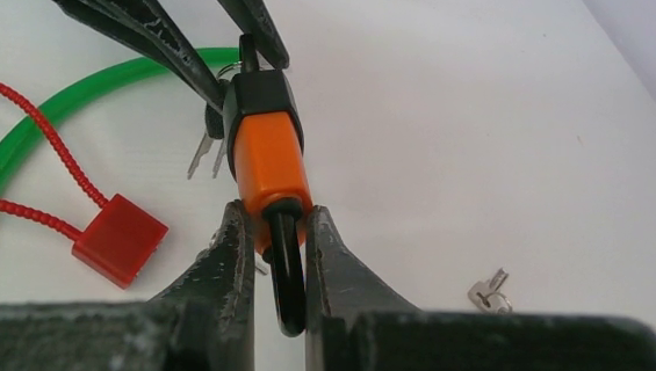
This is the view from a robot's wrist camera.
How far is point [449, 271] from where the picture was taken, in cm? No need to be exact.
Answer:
32 centimeters, roughly.
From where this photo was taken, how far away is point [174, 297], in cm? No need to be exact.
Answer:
That's 8 centimeters.
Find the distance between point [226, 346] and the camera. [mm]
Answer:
About 55 millimeters from the camera.
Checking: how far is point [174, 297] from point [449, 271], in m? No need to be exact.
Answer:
roughly 0.27 meters
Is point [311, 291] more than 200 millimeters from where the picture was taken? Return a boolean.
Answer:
False
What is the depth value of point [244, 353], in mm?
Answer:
72 millimeters or so.
